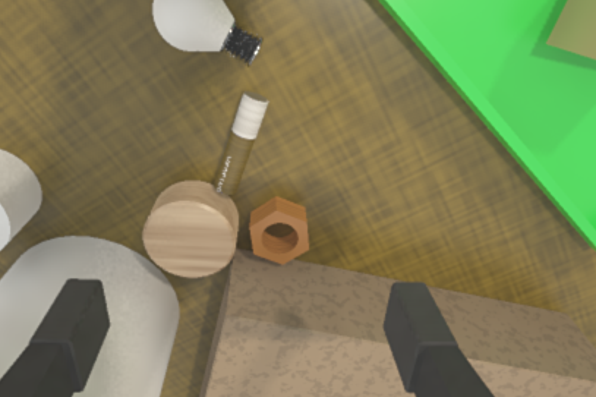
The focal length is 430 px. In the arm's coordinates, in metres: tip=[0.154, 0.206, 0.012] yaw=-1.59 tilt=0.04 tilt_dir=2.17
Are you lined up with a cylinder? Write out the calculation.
Cylinder: at (192, 229)
Where the gripper would land: (258, 169)
Gap right in the picture ≈ -0.027 m
Gap up in the picture ≈ -0.019 m
Picture right, in the arm's axes = (cos(yaw), sin(yaw)) = (cos(-1.59), sin(-1.59)) = (-0.019, -1.000)
Picture up, in the arm's axes = (-sin(yaw), cos(yaw)) = (1.000, -0.019)
Move = gap right · picture right + gap up · picture up = -0.027 · (-0.019, -1.000) + (-0.019) · (1.000, -0.019) = (-0.018, 0.027) m
Goal = tip + move = (0.154, 0.206) + (-0.018, 0.027) = (0.136, 0.233) m
Distance to move = √((-0.018)² + 0.027²) = 0.032 m
Lined up (within 0.02 m)? 0.032 ≥ 0.02, so no
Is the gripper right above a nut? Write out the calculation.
Nut: at (273, 243)
Where the gripper would land: (258, 169)
Gap right in the picture ≈ 0.008 m
Gap up in the picture ≈ -0.036 m
Picture right, in the arm's axes = (cos(yaw), sin(yaw)) = (cos(-1.59), sin(-1.59)) = (-0.019, -1.000)
Picture up, in the arm's axes = (-sin(yaw), cos(yaw)) = (1.000, -0.019)
Move = gap right · picture right + gap up · picture up = 0.008 · (-0.019, -1.000) + (-0.036) · (1.000, -0.019) = (-0.036, -0.007) m
Goal = tip + move = (0.154, 0.206) + (-0.036, -0.007) = (0.118, 0.199) m
Distance to move = √((-0.036)² + (-0.007)²) = 0.037 m
Lined up (within 0.02 m)? 0.037 ≥ 0.02, so no
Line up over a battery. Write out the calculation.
Battery: at (240, 142)
Where the gripper would land: (258, 169)
Gap right in the picture ≈ -0.007 m
Gap up in the picture ≈ 0.017 m
Picture right, in the arm's axes = (cos(yaw), sin(yaw)) = (cos(-1.59), sin(-1.59)) = (-0.019, -1.000)
Picture up, in the arm's axes = (-sin(yaw), cos(yaw)) = (1.000, -0.019)
Move = gap right · picture right + gap up · picture up = -0.007 · (-0.019, -1.000) + 0.017 · (1.000, -0.019) = (0.017, 0.007) m
Goal = tip + move = (0.154, 0.206) + (0.017, 0.007) = (0.171, 0.213) m
Distance to move = √(0.017² + 0.007²) = 0.018 m
Already lined up (within 0.02 m)? 0.018 < 0.02, so yes
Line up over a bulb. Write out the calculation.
Bulb: at (199, 19)
Where the gripper would land: (258, 169)
Gap right in the picture ≈ -0.019 m
Gap up in the picture ≈ 0.065 m
Picture right, in the arm's axes = (cos(yaw), sin(yaw)) = (cos(-1.59), sin(-1.59)) = (-0.019, -1.000)
Picture up, in the arm's axes = (-sin(yaw), cos(yaw)) = (1.000, -0.019)
Move = gap right · picture right + gap up · picture up = -0.019 · (-0.019, -1.000) + 0.065 · (1.000, -0.019) = (0.065, 0.018) m
Goal = tip + move = (0.154, 0.206) + (0.065, 0.018) = (0.219, 0.224) m
Distance to move = √(0.065² + 0.018²) = 0.067 m
Already lined up (within 0.02 m)? 0.067 ≥ 0.02, so no
